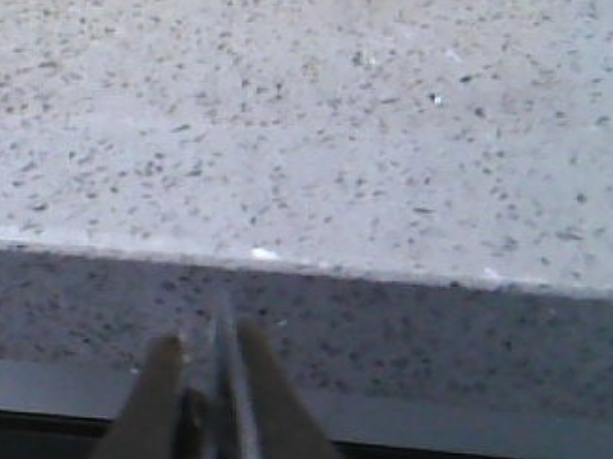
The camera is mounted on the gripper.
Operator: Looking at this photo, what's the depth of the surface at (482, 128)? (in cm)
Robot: Close to 19.4 centimeters.
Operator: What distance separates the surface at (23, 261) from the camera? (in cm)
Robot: 17.1 centimeters from the camera.
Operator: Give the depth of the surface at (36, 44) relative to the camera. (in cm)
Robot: I'd say 21.1 centimeters.
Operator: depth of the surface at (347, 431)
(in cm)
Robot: It's 20.4 centimeters away.
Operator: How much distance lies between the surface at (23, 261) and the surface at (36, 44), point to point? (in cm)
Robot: 6.5 centimeters
